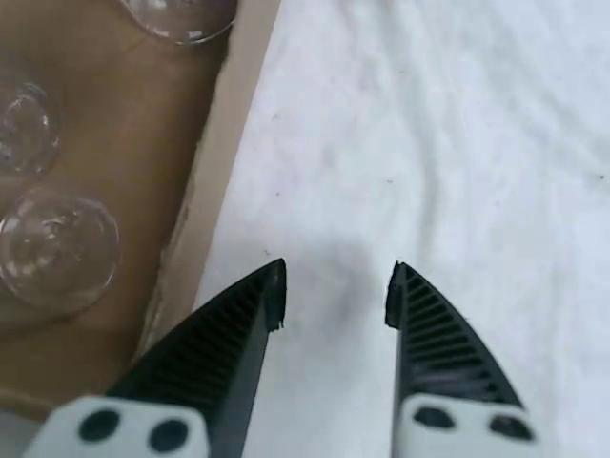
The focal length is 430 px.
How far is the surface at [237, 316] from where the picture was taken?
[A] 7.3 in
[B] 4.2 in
B
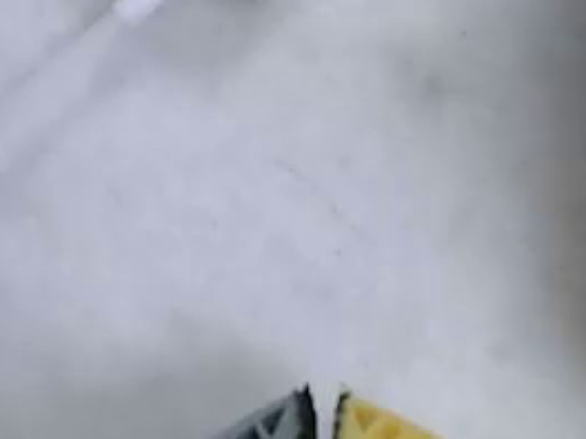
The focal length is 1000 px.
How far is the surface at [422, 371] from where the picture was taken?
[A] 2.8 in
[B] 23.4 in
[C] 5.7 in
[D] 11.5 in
C
